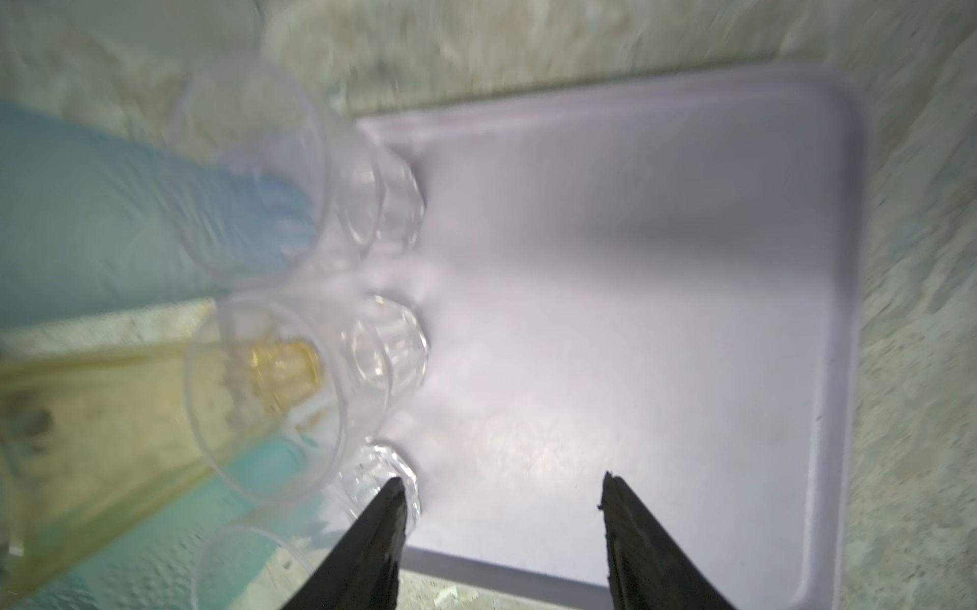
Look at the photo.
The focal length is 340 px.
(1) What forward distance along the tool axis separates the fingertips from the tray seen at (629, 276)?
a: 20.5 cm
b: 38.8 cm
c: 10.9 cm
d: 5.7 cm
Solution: c
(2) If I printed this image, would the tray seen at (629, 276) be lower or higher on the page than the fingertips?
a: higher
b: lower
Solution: a
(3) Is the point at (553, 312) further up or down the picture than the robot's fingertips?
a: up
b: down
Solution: a
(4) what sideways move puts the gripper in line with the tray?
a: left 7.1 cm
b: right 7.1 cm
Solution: b
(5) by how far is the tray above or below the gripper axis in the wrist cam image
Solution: Up 1.5 cm.
